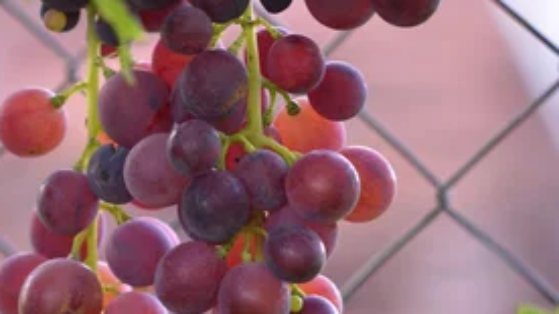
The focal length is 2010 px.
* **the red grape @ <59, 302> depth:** 0.413 metres
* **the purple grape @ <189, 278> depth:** 0.398 metres
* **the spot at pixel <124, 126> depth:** 0.411 metres
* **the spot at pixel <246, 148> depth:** 0.406 metres
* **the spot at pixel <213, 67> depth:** 0.389 metres
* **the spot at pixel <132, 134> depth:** 0.411 metres
